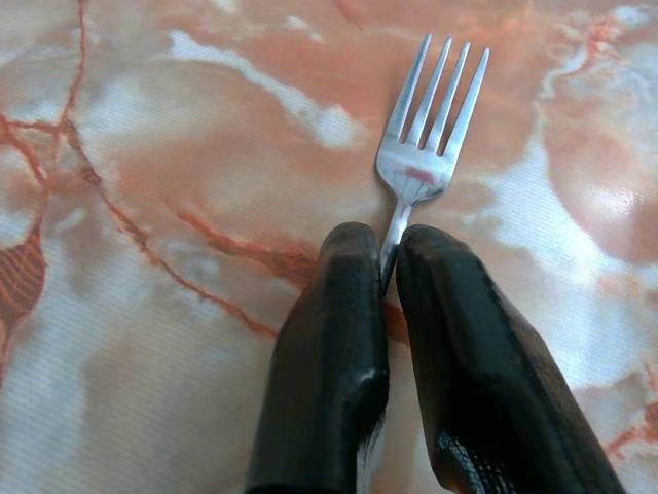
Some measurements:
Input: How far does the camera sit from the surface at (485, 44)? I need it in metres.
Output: ~0.151 metres
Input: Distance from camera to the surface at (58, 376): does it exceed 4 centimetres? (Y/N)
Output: Y
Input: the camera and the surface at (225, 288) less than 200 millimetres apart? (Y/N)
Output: Y
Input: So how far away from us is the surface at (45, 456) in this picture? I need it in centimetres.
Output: ~9.4 centimetres
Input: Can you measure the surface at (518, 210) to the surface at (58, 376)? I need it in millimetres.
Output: ~132 millimetres
